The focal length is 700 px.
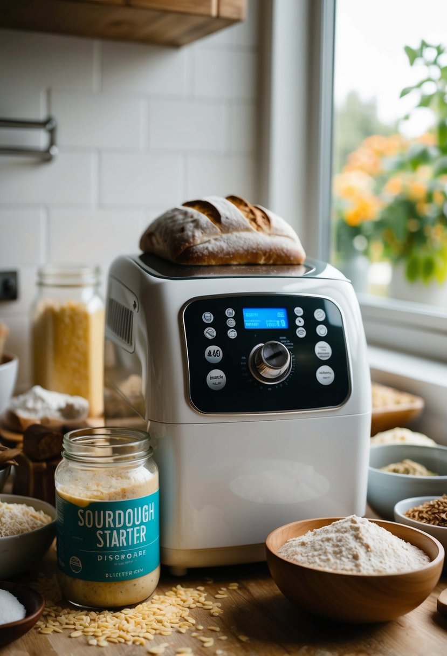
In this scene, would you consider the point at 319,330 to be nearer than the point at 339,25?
Yes

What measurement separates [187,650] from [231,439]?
0.76 ft

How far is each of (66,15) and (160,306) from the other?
2.37 feet

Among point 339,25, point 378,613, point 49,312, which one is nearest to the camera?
point 378,613

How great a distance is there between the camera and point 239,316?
2.76ft

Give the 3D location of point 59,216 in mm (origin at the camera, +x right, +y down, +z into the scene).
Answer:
(-340, -230, 1439)

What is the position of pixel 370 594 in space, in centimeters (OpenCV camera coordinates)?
(14, 26, 68)

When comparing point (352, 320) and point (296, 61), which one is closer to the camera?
point (352, 320)

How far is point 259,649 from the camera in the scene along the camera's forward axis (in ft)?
2.26

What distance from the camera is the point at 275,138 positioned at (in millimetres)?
1595

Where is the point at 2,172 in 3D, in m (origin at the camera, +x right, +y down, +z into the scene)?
(-0.44, -0.31, 1.38)

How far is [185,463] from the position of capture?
80 cm

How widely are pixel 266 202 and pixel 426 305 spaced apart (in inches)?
17.0

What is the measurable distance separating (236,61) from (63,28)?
1.33ft

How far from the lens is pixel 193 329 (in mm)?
819

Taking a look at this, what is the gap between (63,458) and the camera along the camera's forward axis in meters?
0.81

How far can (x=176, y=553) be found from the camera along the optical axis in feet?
2.70

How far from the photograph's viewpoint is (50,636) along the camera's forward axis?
71 centimetres

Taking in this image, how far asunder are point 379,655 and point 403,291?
103cm

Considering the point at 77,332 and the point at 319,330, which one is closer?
the point at 319,330

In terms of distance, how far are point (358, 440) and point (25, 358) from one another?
822 millimetres

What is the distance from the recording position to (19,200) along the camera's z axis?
140 cm

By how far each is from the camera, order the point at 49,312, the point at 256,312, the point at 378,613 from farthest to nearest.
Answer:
the point at 49,312
the point at 256,312
the point at 378,613
